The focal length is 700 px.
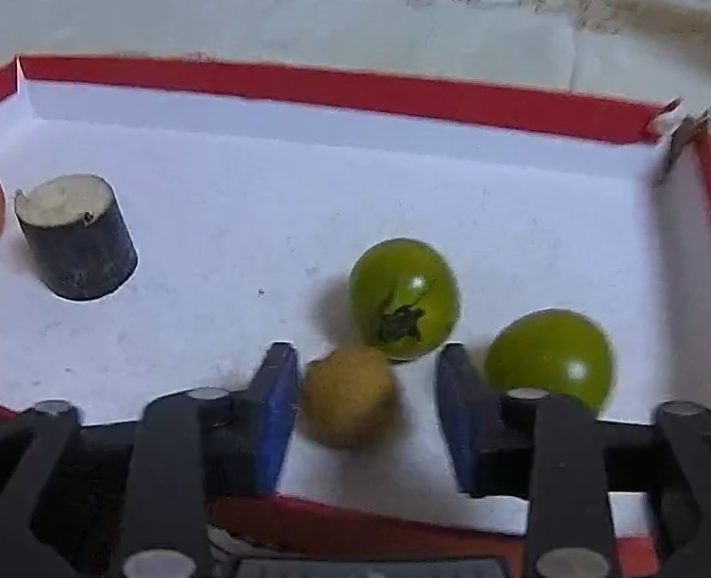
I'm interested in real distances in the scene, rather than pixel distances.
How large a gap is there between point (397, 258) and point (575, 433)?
109mm

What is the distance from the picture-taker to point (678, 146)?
0.829ft

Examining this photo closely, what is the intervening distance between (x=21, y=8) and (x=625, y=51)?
1.471 feet

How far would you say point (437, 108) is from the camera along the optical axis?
0.276m

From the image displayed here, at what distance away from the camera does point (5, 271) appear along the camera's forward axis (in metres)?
0.235

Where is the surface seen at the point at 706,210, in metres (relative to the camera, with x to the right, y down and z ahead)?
(0.119, -0.024, 0.218)

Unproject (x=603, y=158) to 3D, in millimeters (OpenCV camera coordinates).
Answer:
(99, -50, 267)

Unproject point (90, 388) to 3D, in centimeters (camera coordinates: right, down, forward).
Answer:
(-7.7, 3.1, 19.6)

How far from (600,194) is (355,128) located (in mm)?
103

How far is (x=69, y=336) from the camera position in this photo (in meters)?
0.212

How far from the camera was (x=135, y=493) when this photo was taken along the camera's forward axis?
0.073 metres

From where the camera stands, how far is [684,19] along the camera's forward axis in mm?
439

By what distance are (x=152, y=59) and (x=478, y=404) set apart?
25.0 centimetres

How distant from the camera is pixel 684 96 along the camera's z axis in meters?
0.343

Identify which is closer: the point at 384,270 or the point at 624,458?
the point at 624,458

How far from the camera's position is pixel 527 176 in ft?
0.893

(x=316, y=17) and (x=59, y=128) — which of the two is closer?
(x=59, y=128)

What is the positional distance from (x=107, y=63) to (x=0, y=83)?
57mm

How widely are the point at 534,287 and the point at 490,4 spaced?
296 mm

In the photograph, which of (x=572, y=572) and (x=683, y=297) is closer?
(x=572, y=572)

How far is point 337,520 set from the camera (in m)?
0.135

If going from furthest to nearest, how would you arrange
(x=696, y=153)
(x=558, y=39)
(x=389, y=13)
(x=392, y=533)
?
1. (x=389, y=13)
2. (x=558, y=39)
3. (x=696, y=153)
4. (x=392, y=533)

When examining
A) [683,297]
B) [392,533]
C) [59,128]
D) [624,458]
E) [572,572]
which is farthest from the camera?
[59,128]
